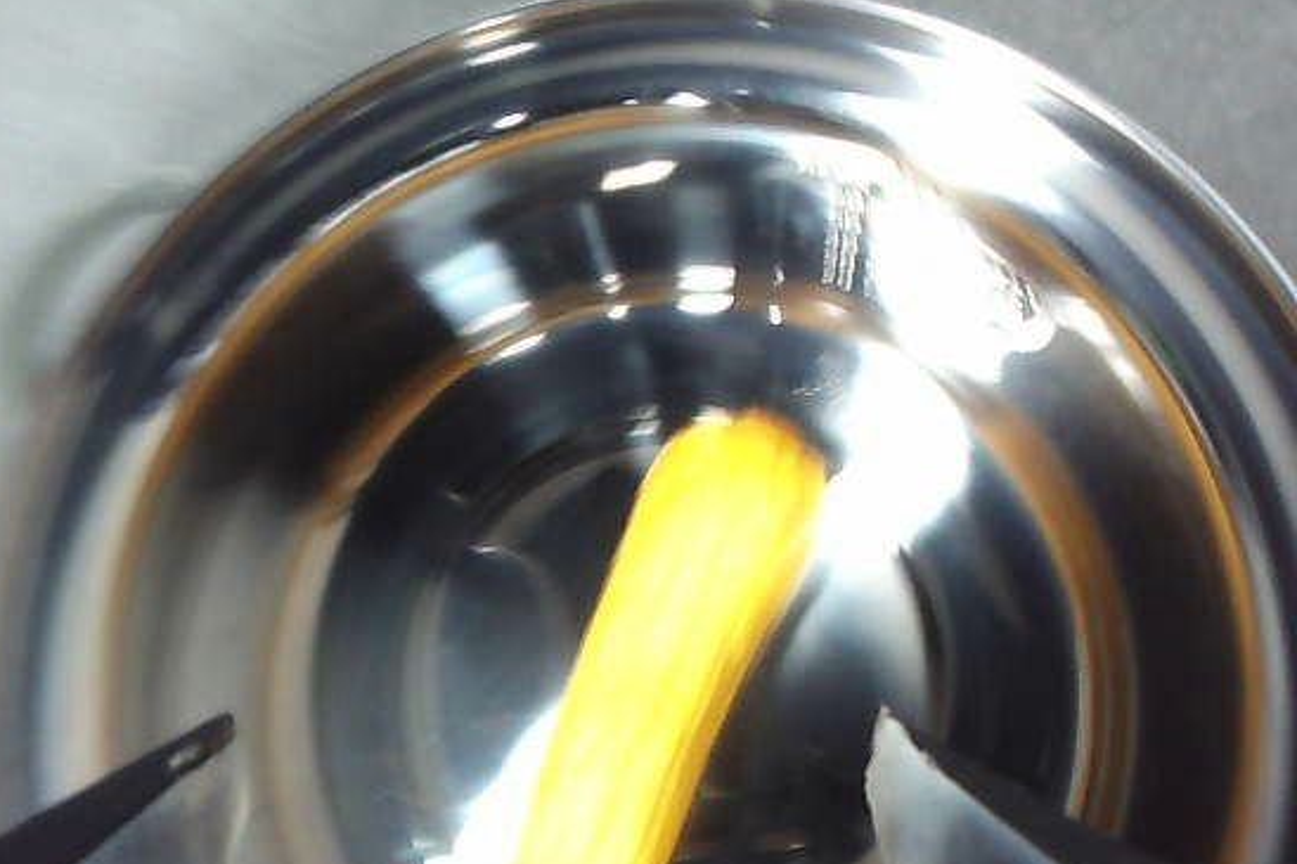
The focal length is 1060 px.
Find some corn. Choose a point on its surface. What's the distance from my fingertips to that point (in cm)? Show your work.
Where the fingertips would meet: at (557, 742), depth ≈ 13.4 cm
Corn: at (711, 557), depth ≈ 23.6 cm
Ahead = object depth − fingertip depth = 23.6 − 13.4 = 10.2 cm
Right of the fingertips ≈ 3.4 cm
Down from the fingertips ≈ -2.1 cm
Total distance = √(ahead² + right² + down²) = √(10.2² + 3.4² + (-2.1)²) = 11.0 cm
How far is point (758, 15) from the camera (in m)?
0.20
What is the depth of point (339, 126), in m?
0.23
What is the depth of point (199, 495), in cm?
23.6
